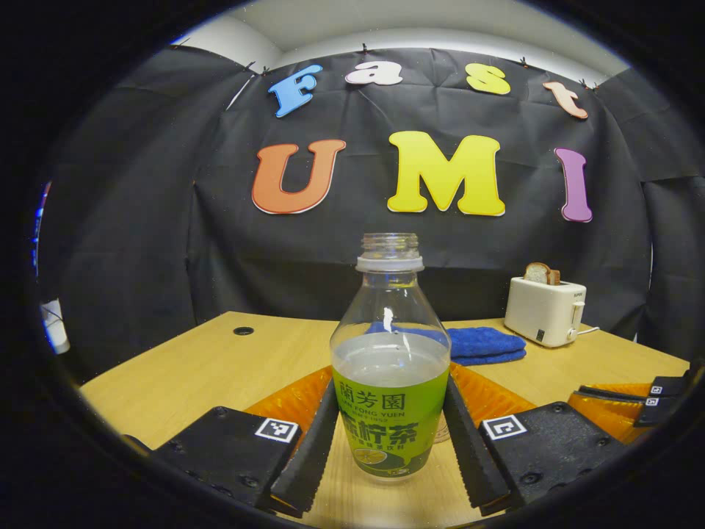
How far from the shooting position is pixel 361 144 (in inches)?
22.89

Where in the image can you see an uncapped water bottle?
[391,382]

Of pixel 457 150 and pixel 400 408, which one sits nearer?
pixel 400 408

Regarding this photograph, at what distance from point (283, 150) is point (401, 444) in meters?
0.755

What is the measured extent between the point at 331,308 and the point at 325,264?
13.5 cm

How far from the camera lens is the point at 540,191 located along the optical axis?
0.519 m

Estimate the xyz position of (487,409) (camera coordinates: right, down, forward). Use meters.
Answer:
(0.057, 0.074, 0.072)

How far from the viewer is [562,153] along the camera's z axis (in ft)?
1.582

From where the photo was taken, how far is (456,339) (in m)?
0.376

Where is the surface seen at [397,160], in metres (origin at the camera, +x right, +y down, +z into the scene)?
(0.112, -0.319, 0.567)

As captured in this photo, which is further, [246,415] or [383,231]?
[383,231]

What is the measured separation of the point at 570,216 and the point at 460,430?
81.3cm

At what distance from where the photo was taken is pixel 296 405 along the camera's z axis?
0.093 m

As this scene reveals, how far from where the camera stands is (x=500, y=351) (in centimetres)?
32.7

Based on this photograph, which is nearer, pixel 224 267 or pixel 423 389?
pixel 423 389

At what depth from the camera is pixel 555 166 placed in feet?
1.648

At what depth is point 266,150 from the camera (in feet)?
2.020

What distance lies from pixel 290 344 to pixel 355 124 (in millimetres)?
677
